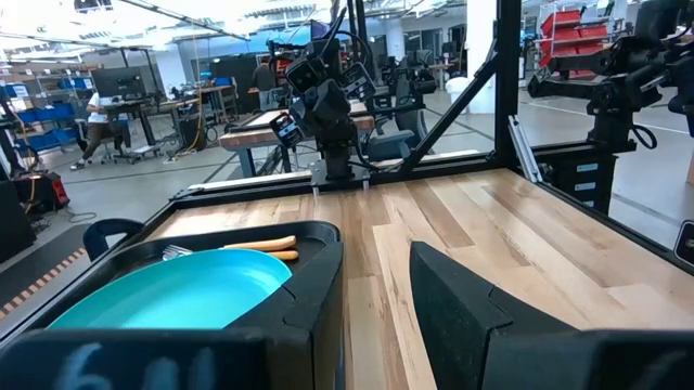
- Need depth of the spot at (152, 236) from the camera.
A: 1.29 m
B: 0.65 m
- B: 0.65 m
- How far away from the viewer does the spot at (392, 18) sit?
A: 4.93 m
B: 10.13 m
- A: 4.93 m
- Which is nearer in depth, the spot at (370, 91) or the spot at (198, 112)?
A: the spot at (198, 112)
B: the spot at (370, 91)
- B: the spot at (370, 91)
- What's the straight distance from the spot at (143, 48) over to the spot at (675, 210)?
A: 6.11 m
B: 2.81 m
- A: 6.11 m
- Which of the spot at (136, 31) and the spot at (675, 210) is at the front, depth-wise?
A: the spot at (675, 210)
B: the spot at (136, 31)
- A: the spot at (675, 210)
